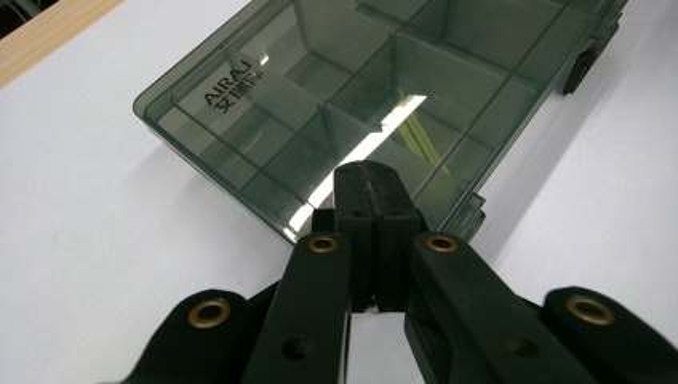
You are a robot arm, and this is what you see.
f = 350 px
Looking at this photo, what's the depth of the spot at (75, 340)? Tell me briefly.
6.0 inches, roughly.
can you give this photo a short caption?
gripper over a clear compartment box
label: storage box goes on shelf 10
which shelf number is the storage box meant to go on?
shelf 10
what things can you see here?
a tinted clear divided box with something yellow-green inside, a white tabletop, and a black gripper.
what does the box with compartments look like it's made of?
see-through tinted plastic
